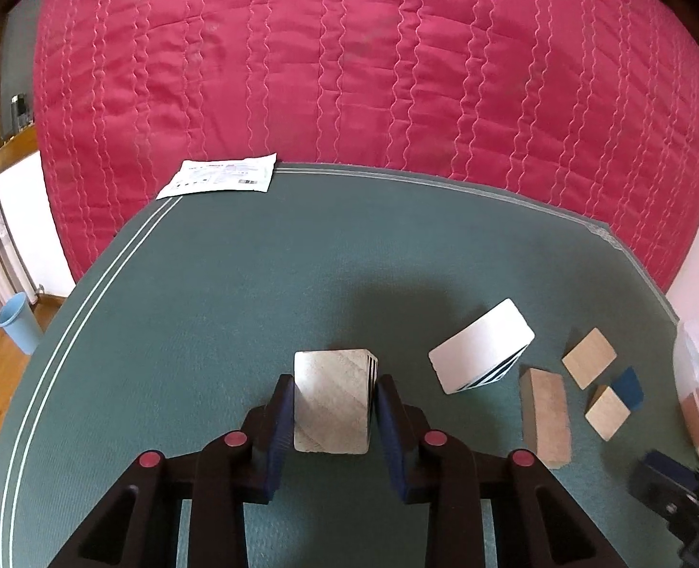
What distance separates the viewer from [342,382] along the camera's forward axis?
110mm

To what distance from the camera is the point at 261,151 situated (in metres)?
0.390

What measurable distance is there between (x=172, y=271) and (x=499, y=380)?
251 millimetres

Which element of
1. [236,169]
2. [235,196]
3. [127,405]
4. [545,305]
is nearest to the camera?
[127,405]

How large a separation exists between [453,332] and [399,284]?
5.5 centimetres

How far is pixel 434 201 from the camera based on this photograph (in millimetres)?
339

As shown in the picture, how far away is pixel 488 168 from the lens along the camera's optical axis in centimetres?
40.3

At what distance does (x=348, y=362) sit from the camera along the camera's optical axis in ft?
0.366

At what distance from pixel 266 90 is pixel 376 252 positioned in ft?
0.960

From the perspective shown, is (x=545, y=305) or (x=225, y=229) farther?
(x=225, y=229)

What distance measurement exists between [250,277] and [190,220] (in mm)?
124

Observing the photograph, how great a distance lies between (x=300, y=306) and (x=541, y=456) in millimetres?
173

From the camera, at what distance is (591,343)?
163 millimetres

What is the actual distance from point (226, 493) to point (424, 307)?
0.175 m

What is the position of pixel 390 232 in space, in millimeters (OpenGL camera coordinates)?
(39, 49, -275)

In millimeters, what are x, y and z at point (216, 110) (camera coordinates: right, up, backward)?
(-189, 257, -347)

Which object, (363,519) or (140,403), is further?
(140,403)

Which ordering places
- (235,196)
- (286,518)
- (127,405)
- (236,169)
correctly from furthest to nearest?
(236,169) > (235,196) > (127,405) > (286,518)

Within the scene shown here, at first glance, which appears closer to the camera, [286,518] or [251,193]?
[286,518]

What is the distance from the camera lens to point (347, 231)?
26.9cm

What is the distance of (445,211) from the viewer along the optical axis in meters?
0.324

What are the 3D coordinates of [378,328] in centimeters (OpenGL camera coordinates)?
(1.8, -2.8, -18.6)

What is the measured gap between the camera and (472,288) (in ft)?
0.741
